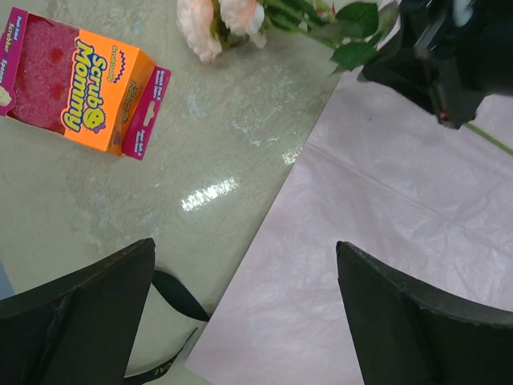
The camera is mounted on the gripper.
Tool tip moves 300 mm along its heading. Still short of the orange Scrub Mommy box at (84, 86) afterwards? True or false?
False.
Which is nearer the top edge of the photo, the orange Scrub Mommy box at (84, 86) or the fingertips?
The orange Scrub Mommy box at (84, 86).
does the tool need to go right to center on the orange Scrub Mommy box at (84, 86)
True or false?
False.
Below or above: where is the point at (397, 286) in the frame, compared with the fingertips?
Below.
